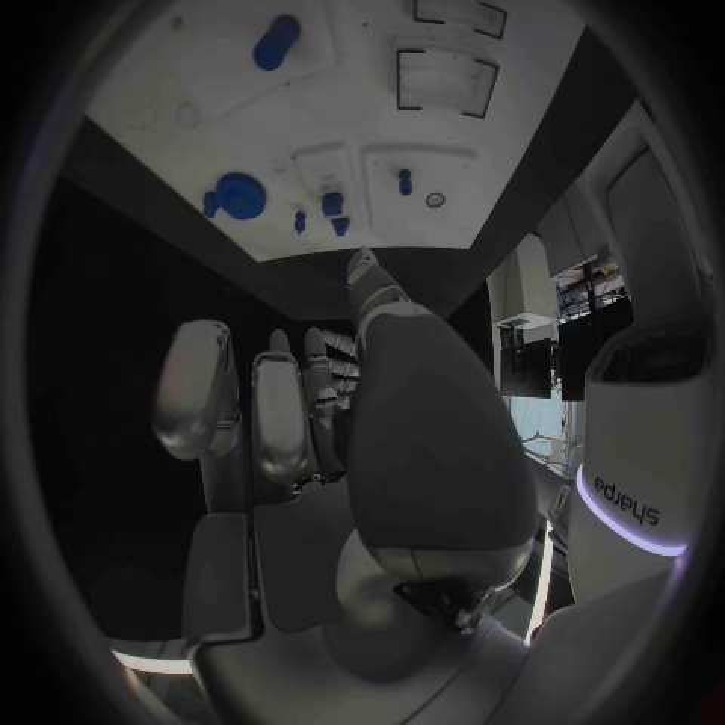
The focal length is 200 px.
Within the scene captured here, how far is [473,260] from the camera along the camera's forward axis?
1.089 ft

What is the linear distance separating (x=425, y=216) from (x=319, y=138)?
15.5cm

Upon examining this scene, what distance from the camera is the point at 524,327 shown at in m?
1.56

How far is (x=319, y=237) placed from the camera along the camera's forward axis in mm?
289

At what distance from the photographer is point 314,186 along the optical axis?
19.1 centimetres

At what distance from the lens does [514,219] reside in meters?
0.21

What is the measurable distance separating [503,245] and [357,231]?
248 mm

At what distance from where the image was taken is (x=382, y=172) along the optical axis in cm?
17.6

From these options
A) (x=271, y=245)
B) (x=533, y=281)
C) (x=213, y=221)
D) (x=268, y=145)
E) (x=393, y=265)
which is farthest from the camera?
(x=533, y=281)

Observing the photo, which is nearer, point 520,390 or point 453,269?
point 453,269

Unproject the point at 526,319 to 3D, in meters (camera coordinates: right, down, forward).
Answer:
(1.380, -0.264, 1.343)

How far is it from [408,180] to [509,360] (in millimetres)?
1994

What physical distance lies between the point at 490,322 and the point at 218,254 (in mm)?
1758

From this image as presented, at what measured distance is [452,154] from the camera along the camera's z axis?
0.15 m

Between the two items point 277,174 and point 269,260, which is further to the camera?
point 269,260

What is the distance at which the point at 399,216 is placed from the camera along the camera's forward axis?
239 mm

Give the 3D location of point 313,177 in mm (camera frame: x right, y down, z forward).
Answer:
(-48, -153, 179)

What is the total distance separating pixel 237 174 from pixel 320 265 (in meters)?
0.22

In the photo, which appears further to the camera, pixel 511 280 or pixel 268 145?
pixel 511 280

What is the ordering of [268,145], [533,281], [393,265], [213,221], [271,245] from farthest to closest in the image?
[533,281]
[393,265]
[271,245]
[213,221]
[268,145]

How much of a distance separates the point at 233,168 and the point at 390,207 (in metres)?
0.18

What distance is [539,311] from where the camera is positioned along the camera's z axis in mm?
1222

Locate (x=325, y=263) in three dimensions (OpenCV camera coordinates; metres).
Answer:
(-0.063, -0.145, 0.367)
